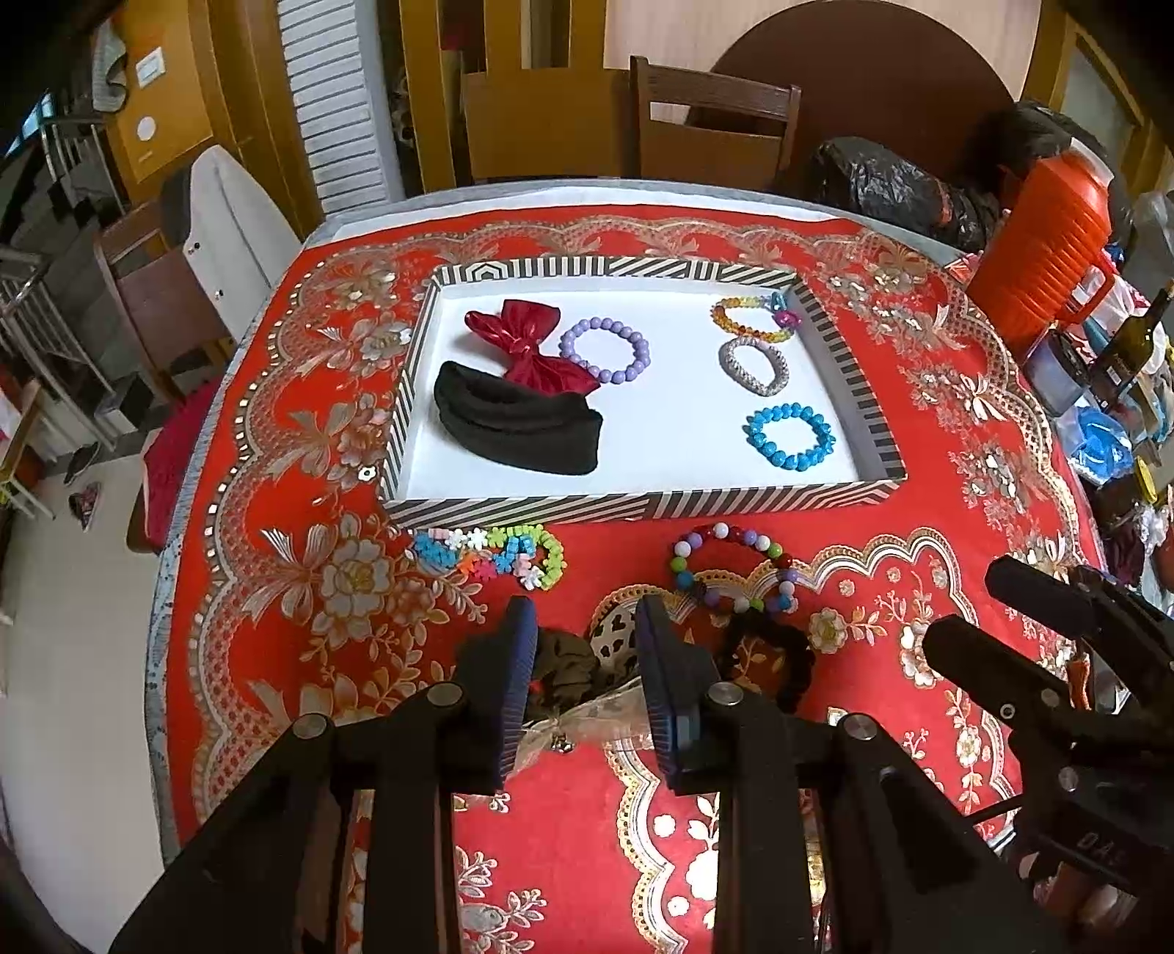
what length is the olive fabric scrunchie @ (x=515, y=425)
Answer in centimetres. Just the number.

9.8

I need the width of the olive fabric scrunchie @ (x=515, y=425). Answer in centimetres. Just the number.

4.8

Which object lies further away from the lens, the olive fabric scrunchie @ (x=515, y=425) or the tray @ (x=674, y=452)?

tray

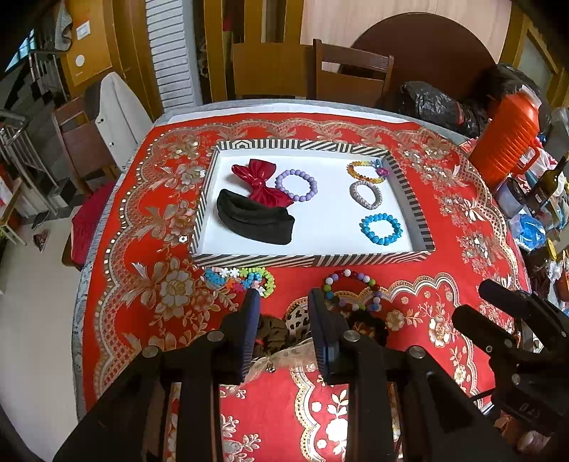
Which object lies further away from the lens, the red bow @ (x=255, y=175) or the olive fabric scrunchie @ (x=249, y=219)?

red bow

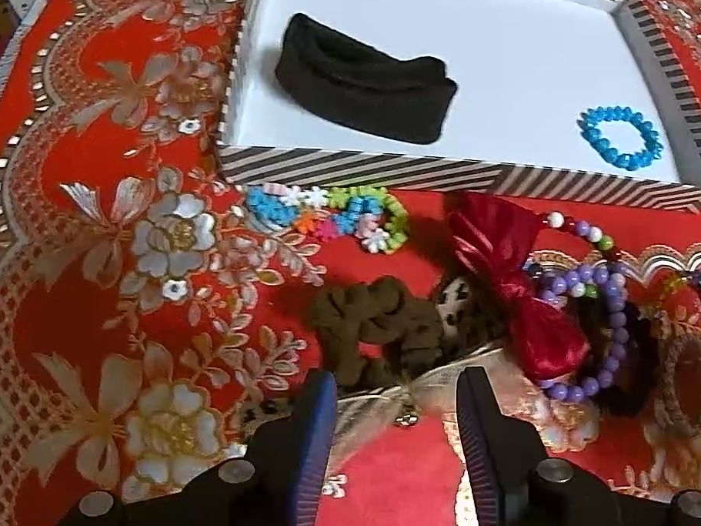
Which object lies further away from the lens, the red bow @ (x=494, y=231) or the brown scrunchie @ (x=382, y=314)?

red bow

